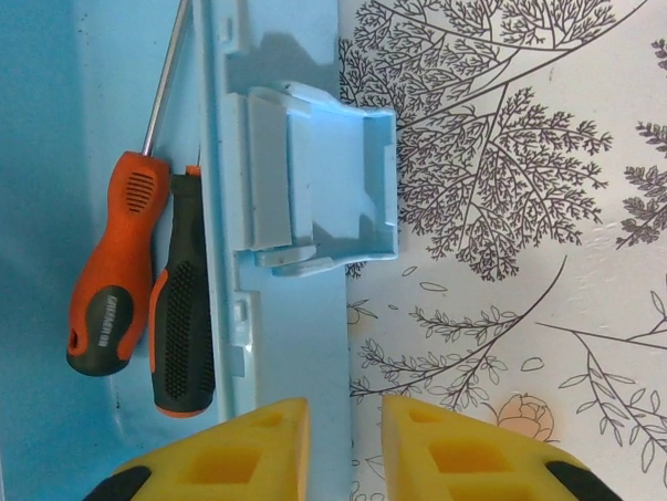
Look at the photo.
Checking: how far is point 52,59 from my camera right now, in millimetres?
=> Looks like 186 mm.
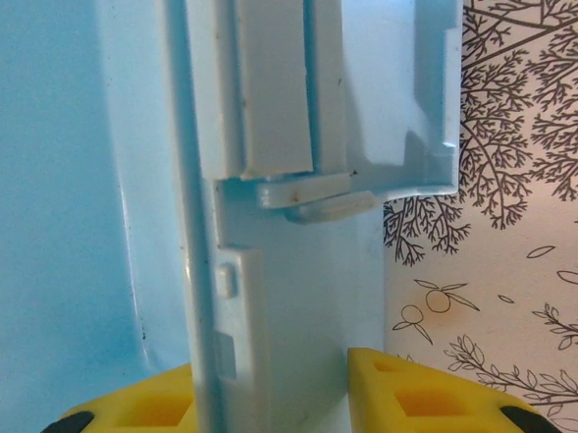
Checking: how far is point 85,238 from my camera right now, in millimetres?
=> Looks like 166 mm.
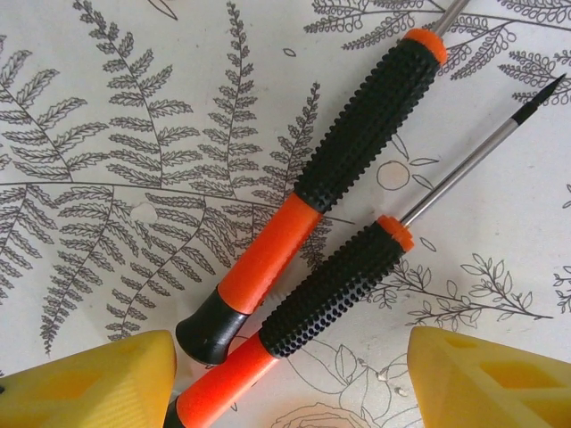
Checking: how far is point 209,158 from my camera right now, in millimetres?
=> Looks like 92 mm.
